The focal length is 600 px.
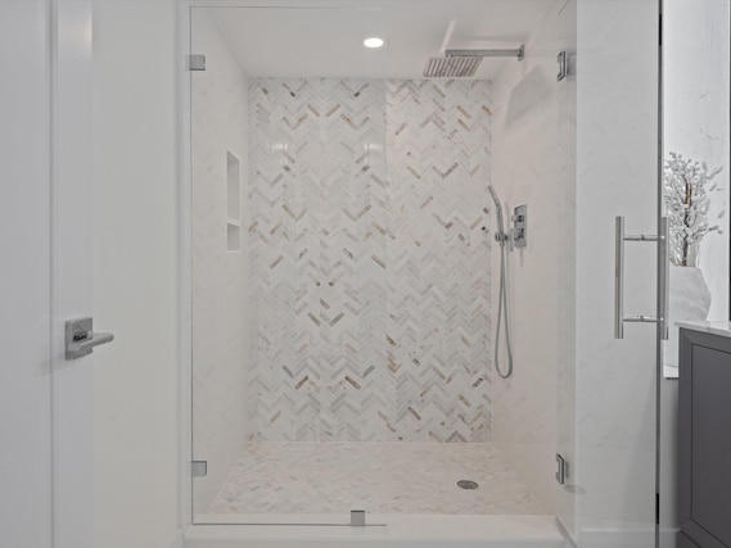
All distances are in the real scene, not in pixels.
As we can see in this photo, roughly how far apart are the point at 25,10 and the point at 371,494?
1997 millimetres

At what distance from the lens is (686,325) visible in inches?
88.1

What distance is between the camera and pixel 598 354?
225 centimetres

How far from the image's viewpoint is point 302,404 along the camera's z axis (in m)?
2.34

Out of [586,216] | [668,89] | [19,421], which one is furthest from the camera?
[668,89]

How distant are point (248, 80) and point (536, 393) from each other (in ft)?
6.00

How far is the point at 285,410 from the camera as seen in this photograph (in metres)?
2.33

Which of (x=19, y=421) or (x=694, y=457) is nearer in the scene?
(x=19, y=421)

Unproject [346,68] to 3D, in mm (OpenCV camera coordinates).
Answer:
(-74, -784, 2304)

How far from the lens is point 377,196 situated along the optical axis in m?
2.35

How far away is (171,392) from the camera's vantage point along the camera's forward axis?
7.27 ft

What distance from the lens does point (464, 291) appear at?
3.00 m

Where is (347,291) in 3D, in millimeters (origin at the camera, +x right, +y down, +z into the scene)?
(-70, 70, 2341)

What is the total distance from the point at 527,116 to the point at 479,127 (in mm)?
267

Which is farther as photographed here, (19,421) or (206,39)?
(206,39)

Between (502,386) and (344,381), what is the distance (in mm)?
1153

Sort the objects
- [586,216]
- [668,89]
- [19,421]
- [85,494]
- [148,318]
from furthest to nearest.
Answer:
[668,89], [586,216], [148,318], [85,494], [19,421]

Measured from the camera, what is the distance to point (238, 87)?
7.54 feet

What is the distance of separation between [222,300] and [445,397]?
3.84 ft

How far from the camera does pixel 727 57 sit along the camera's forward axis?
2.53 meters

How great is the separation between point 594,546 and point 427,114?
72.2 inches

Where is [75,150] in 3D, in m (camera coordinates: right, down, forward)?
(-0.56, -0.24, 1.14)
